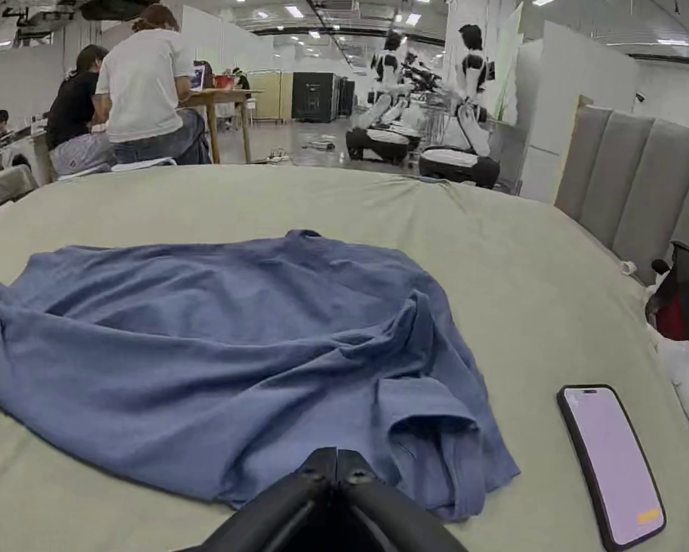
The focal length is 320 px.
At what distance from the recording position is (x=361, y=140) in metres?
3.29

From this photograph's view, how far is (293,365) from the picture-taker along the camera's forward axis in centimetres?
22.6

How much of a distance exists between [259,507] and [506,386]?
9.84 inches

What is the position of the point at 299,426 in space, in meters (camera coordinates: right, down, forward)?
(-0.031, 0.100, 0.193)

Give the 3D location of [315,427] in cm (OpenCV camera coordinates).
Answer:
(-1.9, 10.0, 19.2)

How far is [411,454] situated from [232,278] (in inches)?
10.06

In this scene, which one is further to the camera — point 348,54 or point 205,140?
point 348,54

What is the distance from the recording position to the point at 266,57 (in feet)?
19.62

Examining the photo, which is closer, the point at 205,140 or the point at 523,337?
the point at 523,337

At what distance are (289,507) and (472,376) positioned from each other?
21.0 cm

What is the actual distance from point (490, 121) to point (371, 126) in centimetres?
139.2

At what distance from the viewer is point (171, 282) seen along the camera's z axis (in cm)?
32.3

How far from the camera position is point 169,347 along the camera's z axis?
23.3 cm

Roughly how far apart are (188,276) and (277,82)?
755.0 cm

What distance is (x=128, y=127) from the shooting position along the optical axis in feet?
3.53

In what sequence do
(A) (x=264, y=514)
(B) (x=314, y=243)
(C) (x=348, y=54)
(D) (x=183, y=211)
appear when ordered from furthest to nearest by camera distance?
1. (C) (x=348, y=54)
2. (D) (x=183, y=211)
3. (B) (x=314, y=243)
4. (A) (x=264, y=514)

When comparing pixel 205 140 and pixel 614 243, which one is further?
pixel 205 140

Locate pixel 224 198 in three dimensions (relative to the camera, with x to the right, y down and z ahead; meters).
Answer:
(-0.246, -0.163, 0.611)

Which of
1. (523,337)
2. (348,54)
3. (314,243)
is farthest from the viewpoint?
(348,54)

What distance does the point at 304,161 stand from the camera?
126.38 inches

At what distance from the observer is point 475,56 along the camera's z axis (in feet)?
6.66

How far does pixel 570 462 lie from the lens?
0.18 meters

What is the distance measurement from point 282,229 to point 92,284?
286mm
